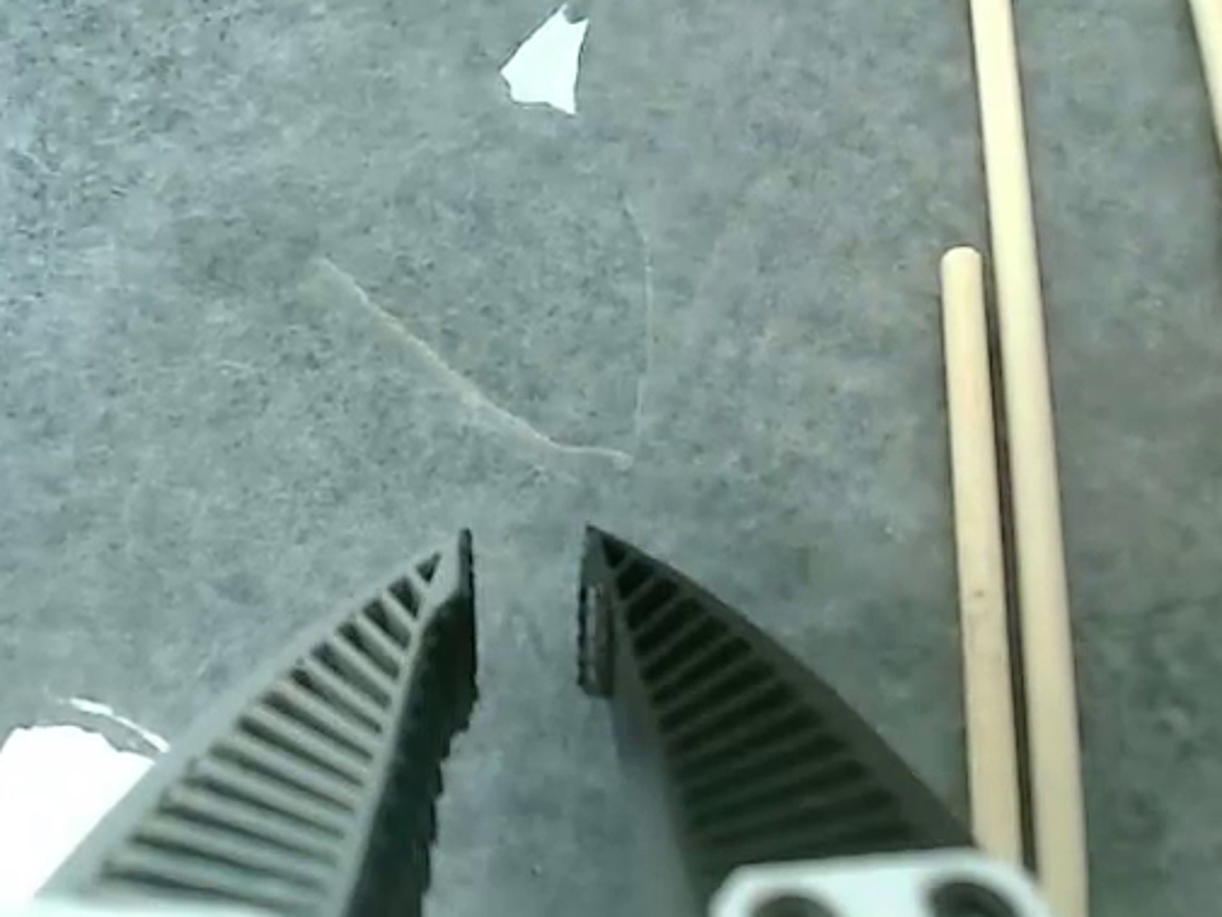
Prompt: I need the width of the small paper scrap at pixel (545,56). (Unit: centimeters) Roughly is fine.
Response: 1 centimeter wide.

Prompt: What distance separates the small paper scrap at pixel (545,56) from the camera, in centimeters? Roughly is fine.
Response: 18 centimeters or so.

